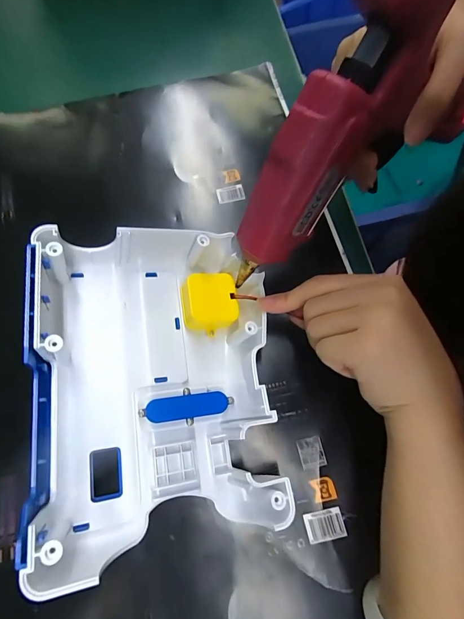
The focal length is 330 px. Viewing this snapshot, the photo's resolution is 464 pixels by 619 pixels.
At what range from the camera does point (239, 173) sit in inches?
11.53

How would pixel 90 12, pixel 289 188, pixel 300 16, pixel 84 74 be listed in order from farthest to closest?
pixel 300 16, pixel 84 74, pixel 90 12, pixel 289 188

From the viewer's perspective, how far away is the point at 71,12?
44.4 centimetres

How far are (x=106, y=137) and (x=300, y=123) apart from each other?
0.229 metres

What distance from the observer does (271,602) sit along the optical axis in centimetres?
20.0

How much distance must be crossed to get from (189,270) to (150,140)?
0.486 feet

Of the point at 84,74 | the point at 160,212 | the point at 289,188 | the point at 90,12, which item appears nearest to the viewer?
the point at 289,188

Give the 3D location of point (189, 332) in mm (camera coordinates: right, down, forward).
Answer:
(-31, 15, 233)

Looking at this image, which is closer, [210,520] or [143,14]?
[210,520]

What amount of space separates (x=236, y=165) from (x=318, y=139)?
0.154 meters

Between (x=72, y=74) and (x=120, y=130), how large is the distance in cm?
35.5

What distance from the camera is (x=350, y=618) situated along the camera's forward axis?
19.9cm

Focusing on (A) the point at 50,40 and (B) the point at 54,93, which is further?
(B) the point at 54,93

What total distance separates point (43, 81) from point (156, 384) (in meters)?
0.591

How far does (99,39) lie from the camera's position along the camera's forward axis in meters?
0.493

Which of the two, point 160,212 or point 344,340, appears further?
point 160,212

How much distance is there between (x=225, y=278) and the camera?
0.772ft

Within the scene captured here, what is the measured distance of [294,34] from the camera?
1.982 ft

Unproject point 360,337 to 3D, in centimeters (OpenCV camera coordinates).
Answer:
(6.3, 1.3, 16.7)

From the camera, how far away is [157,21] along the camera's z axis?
1.638ft

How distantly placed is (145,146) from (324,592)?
0.361 metres

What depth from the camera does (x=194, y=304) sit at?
0.223m

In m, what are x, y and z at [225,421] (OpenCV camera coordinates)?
(-0.005, 0.074, 0.222)
